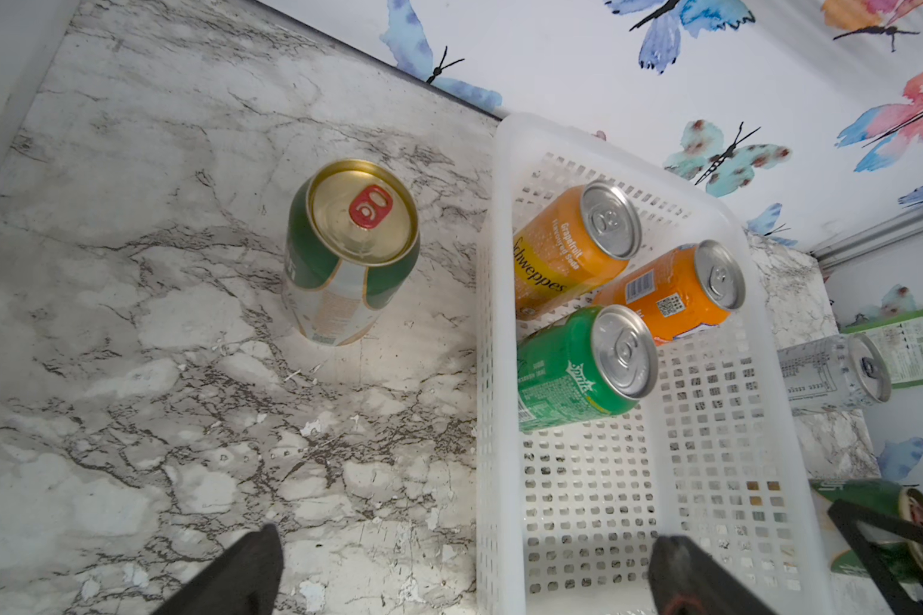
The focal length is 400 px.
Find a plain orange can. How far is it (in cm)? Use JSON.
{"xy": [576, 245], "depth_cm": 25.2}
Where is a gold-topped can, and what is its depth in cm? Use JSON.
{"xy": [353, 218], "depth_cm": 18.7}
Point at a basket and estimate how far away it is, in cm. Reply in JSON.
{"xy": [695, 466], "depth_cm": 35.0}
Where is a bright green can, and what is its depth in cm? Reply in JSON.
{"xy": [587, 361], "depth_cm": 22.3}
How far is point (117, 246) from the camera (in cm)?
24.0
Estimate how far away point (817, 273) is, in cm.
64.8
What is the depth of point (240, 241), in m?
0.272
